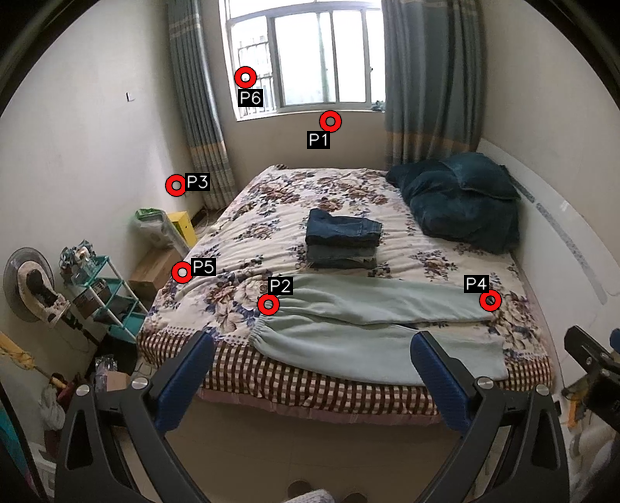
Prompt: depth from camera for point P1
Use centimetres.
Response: 182

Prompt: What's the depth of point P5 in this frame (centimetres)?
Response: 113

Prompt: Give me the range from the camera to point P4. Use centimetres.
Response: 83

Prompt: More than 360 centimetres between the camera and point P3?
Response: nope

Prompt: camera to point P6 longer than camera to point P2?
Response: yep

